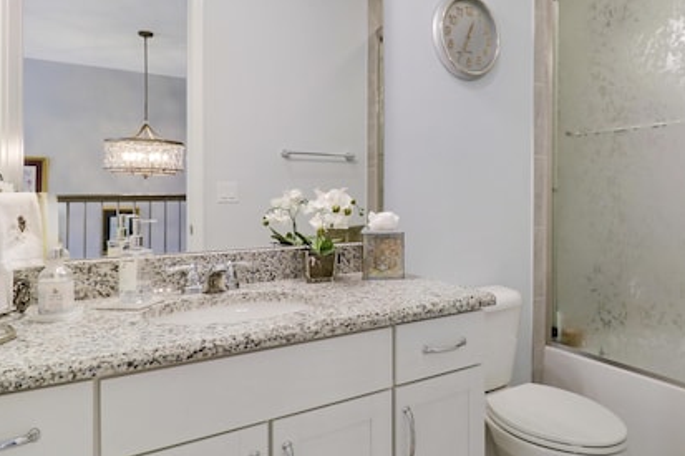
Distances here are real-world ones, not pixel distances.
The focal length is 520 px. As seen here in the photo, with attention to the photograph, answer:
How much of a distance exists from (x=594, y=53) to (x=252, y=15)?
1.45m

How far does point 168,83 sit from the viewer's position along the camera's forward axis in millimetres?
1569

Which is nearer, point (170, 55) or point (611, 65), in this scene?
point (170, 55)

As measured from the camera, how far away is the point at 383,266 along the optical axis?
1.73 metres

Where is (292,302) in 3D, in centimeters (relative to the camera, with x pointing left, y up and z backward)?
(13, -21, -152)

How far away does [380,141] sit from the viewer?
1.90 meters

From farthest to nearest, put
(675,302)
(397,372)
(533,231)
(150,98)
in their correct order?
1. (533,231)
2. (675,302)
3. (150,98)
4. (397,372)

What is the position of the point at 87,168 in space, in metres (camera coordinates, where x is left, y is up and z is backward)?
(0.67, 0.16, -1.49)

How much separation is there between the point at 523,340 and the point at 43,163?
1.86 metres

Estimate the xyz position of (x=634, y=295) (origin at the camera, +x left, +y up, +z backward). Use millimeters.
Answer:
(-1215, -284, -2022)

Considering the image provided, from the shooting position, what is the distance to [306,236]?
1779mm

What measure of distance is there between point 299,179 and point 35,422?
1.04m

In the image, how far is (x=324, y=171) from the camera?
1.82 meters

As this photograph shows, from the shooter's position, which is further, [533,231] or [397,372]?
[533,231]

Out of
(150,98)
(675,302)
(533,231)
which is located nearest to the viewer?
(150,98)

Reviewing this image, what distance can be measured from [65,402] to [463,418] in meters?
0.94

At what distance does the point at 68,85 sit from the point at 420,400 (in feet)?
4.01

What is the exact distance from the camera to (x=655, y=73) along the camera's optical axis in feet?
6.33

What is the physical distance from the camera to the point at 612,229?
209cm

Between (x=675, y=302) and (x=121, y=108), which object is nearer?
(x=121, y=108)

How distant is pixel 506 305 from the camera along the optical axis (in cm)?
191

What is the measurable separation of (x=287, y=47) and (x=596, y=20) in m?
1.37

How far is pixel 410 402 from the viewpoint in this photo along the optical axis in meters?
1.31
